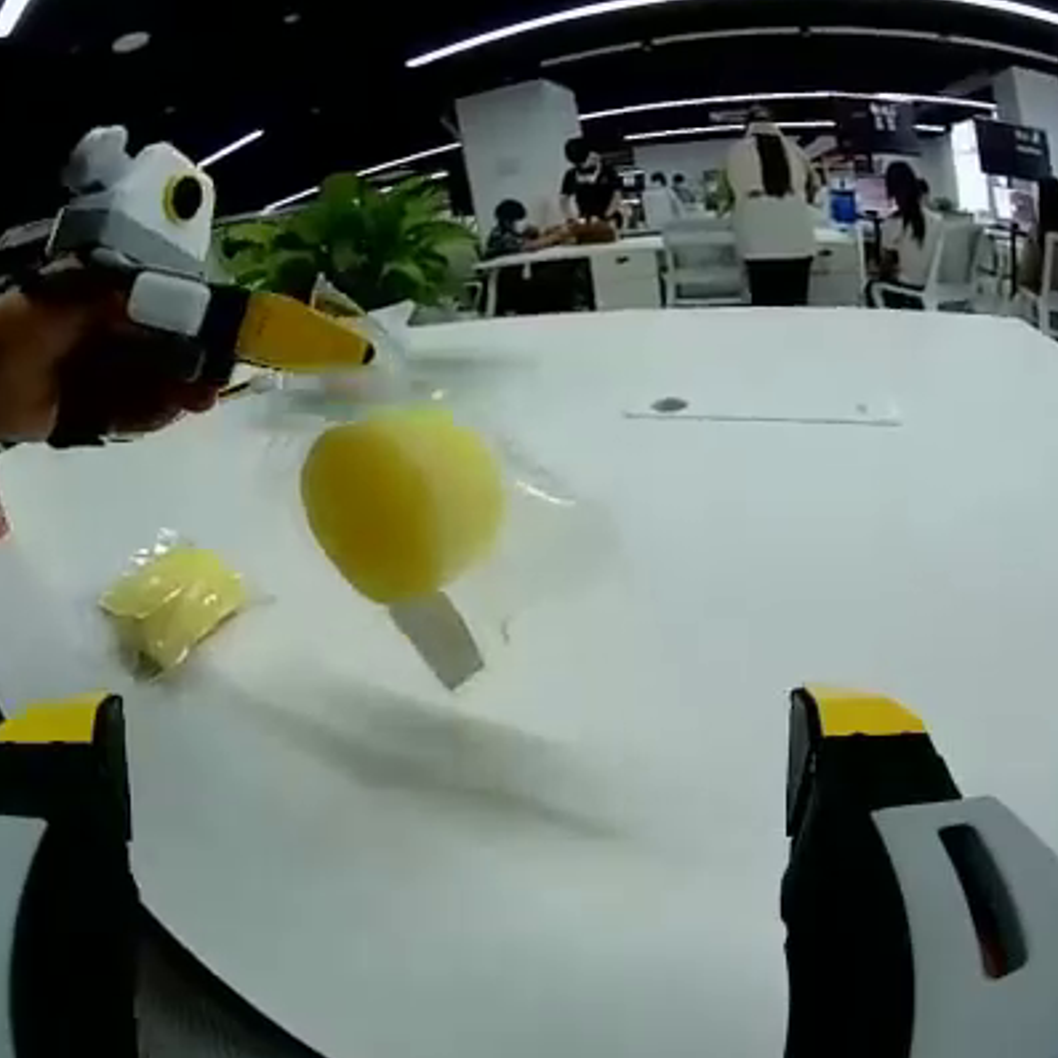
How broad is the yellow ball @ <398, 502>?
73mm
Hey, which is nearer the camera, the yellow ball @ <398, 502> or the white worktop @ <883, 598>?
The yellow ball
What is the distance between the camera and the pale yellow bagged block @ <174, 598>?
328mm
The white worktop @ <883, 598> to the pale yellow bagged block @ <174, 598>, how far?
437mm
